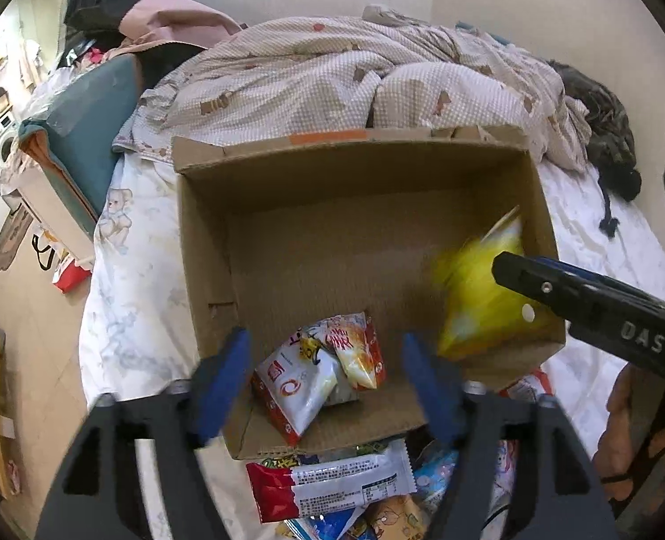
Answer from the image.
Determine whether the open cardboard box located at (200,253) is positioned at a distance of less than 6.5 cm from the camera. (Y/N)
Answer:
N
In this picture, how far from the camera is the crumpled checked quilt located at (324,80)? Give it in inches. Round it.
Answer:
around 15 in
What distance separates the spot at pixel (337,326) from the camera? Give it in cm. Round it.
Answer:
around 20 cm
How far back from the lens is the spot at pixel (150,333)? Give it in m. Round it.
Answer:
around 0.24 m
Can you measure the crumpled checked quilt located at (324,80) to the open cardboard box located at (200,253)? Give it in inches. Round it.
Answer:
around 15 in
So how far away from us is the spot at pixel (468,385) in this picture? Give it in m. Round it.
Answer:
around 0.08 m
